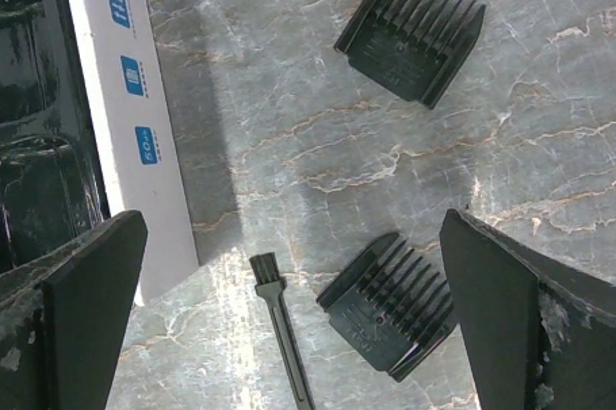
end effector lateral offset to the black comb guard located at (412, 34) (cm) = 4.9 right
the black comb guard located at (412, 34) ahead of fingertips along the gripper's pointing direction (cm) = 9.6
